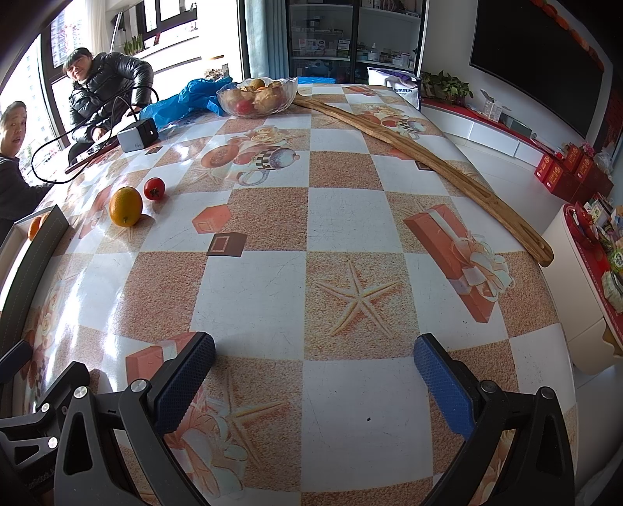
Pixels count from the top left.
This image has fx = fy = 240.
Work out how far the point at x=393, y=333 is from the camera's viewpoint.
approximately 11.7 cm
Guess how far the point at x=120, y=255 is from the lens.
approximately 14.6 cm
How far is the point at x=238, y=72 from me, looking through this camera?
approximately 101.5 cm
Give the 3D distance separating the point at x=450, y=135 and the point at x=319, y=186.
approximately 192.2 cm
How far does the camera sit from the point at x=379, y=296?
approximately 13.0 cm
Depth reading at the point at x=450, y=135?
approximately 146.5 cm
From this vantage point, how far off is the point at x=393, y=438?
approximately 8.5 cm
